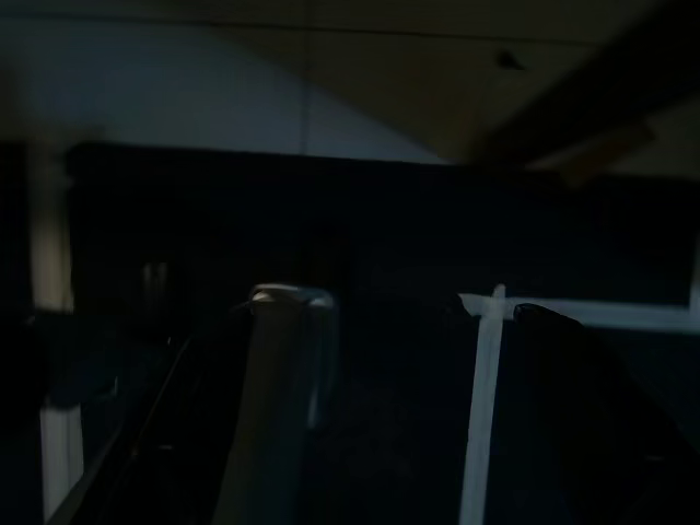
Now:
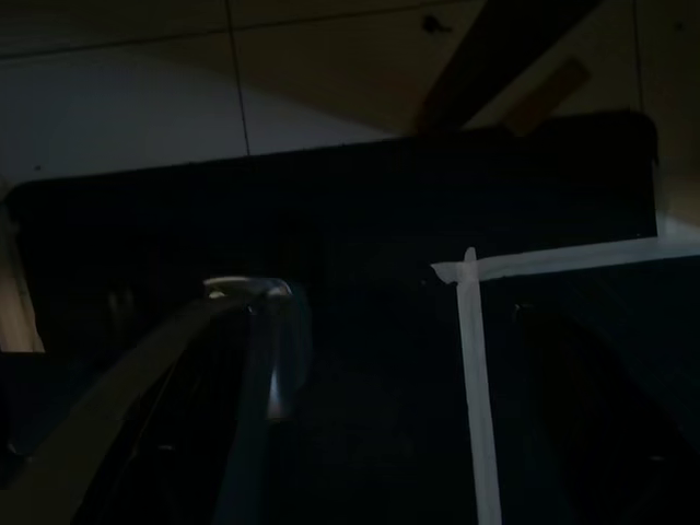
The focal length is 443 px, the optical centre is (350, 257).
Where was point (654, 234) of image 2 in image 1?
[685, 305]
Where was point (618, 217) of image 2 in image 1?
[653, 282]
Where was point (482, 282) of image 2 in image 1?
[506, 321]
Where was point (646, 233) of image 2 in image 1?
[677, 303]
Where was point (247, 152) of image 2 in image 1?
[302, 151]
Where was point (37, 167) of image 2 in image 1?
[99, 130]
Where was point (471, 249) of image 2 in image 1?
[502, 287]
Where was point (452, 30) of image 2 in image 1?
[527, 69]
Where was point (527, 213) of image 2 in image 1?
[564, 262]
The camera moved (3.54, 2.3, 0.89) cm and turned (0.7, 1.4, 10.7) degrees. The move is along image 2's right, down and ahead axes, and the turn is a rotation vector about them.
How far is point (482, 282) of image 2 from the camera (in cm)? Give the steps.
Match in image 1: (506, 321)
Lens distortion: small
With the camera's turn undone = (506, 321) rotated by (-0.7, -1.4, -10.7) degrees = (504, 297)
Disparity in x = 504 - 482 = 22 px
Pixels from centre = 504 - 350 = 154 px
Depth = (focal length * move right - pixels from centre * move ahead) / disparity = (443 * 3.54 - 154 * 0.89) / 22 = (1568.22 - 137.06) / 22 = 1431.16 / 22 = 65.1 cm
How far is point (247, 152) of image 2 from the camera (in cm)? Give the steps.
Match in image 1: (302, 151)
Lens distortion: small
With the camera's turn undone = (302, 151) rotated by (-0.7, -1.4, -10.7) degrees = (273, 168)
Disparity in x = 273 - 247 = 26 px
Pixels from centre = 273 - 350 = -77 px
Depth = (focal length * move right - pixels from centre * move ahead) / disparity = (443 * 3.54 - (-77) * 0.89) / 26 = (1568.22 - (-68.53)) / 26 = 1636.75 / 26 = 63.0 cm
